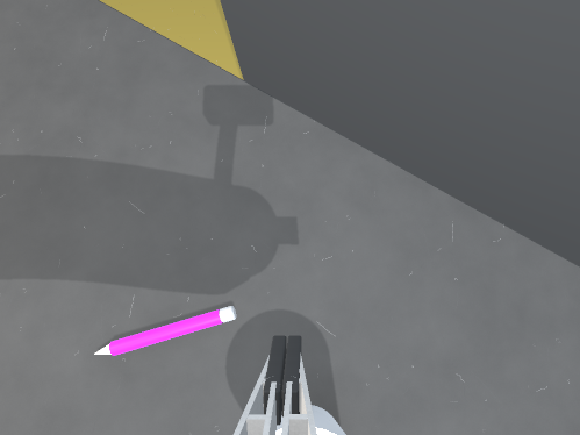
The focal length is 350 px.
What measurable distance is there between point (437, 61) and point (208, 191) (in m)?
0.420

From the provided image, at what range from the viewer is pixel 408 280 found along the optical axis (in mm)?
300

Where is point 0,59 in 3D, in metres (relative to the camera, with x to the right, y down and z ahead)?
(-0.297, -0.162, 0.398)

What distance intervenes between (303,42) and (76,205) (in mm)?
522

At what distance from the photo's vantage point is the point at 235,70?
128.4 cm

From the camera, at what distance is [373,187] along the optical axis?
1.074 ft

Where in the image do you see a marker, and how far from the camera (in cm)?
(169, 332), 29.2 cm

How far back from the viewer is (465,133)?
62.6 cm

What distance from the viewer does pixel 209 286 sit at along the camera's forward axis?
312mm

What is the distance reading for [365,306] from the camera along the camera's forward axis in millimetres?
297

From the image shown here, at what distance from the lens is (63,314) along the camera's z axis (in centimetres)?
31.5

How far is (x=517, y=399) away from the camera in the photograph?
0.266m

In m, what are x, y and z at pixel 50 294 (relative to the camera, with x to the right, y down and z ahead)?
(-0.205, 0.068, 0.321)
